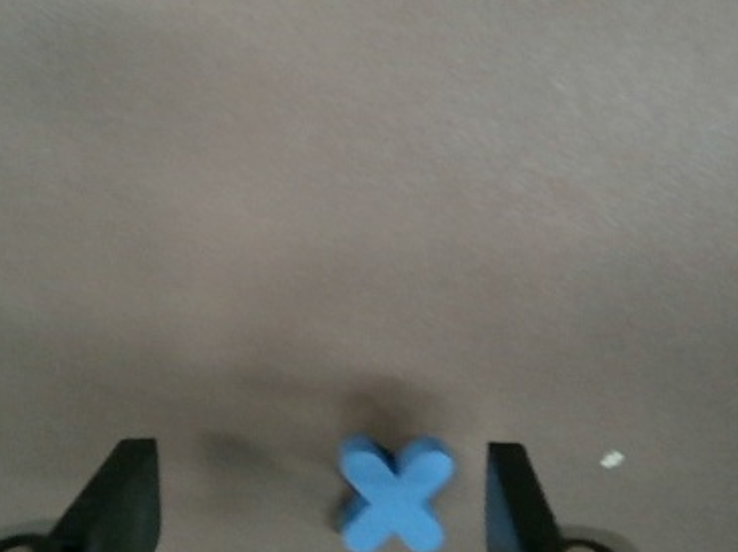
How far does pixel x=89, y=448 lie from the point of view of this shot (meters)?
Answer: 0.173 m
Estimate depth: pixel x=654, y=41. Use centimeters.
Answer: 16.7 cm
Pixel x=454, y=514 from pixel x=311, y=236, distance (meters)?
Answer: 0.074 m
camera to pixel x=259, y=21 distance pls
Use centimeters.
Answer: 15.7 cm
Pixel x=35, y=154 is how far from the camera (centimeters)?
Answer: 15.8 cm
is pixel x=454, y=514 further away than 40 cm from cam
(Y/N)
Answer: N
